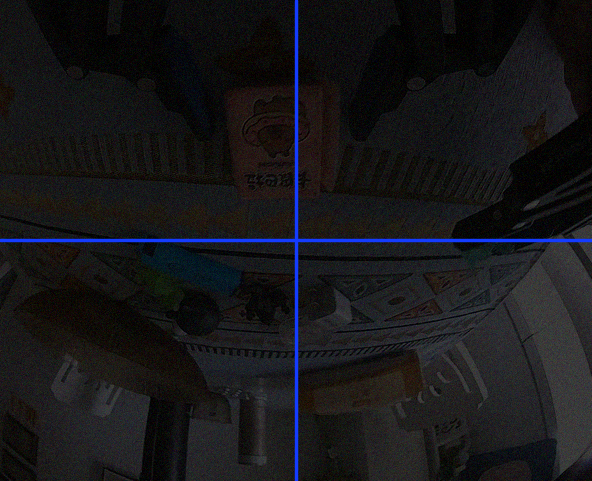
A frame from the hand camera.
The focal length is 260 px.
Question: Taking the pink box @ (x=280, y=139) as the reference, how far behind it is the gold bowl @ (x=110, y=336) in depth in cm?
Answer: 6.1 cm

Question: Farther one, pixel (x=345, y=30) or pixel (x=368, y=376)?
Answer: pixel (x=368, y=376)

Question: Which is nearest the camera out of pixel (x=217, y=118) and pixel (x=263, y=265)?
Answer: pixel (x=217, y=118)

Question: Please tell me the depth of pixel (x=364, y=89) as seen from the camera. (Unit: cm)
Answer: 8.5 cm

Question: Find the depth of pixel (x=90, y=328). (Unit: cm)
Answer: 15.4 cm

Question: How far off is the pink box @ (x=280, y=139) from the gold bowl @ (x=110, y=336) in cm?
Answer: 20.0 cm

